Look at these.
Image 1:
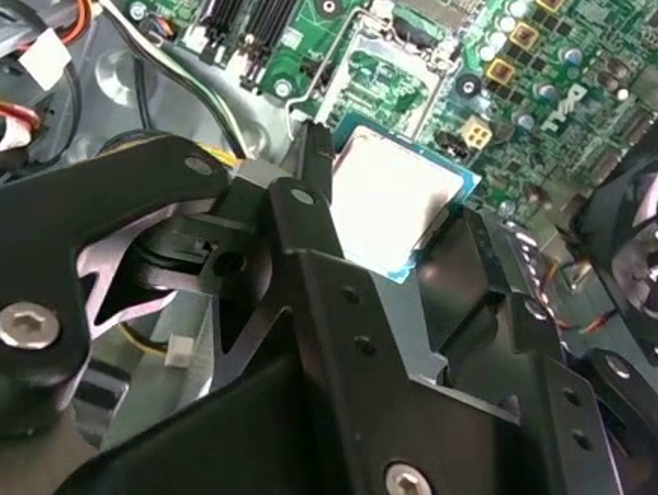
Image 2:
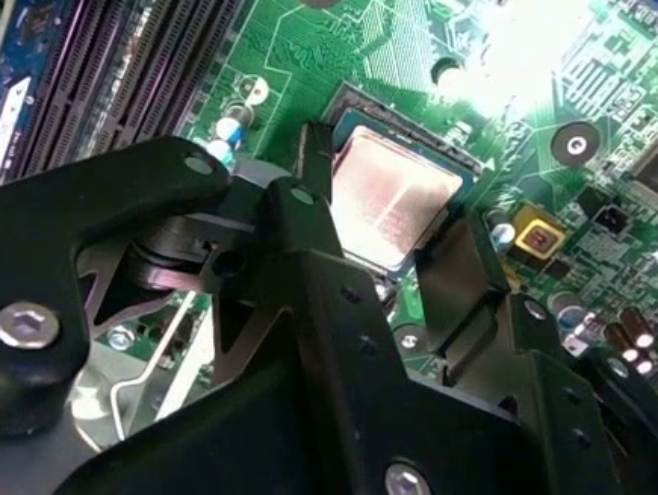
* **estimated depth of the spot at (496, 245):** 16 cm.
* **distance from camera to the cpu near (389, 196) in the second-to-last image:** 15 cm.
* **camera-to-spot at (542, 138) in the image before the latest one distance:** 29 cm.
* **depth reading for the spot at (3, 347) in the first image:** 6 cm.
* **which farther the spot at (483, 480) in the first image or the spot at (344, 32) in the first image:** The spot at (344, 32) in the first image.
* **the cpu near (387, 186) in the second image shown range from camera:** 15 cm.
